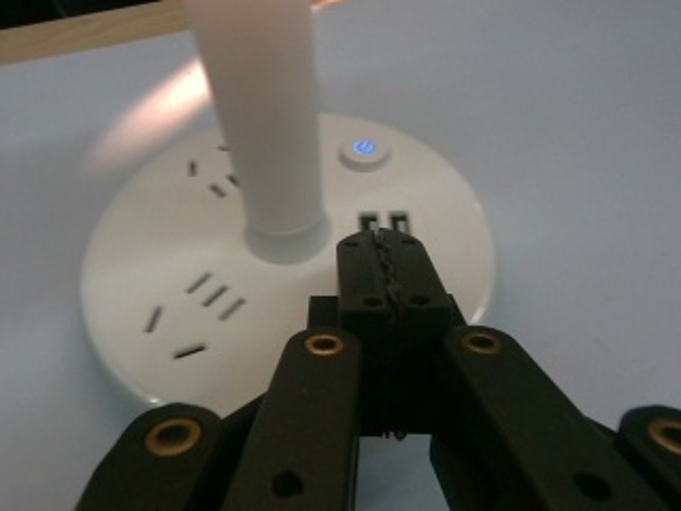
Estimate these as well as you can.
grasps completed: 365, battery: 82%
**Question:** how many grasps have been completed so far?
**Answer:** 365 grasps

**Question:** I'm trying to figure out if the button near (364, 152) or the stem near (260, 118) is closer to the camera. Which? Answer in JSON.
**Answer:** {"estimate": "stem"}

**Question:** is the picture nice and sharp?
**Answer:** not really, it's a bit soft and grainy.

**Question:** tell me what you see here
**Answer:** a black gripper points toward a round white base with outlet slots, usb ports, a lit blue power button and a white column rising from it.

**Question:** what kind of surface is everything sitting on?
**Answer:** it's a smooth, plain surface that looks pale bluish-grey.

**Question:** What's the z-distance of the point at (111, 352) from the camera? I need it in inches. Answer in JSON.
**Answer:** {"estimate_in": 4.3}

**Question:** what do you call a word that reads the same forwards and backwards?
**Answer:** a palindrome

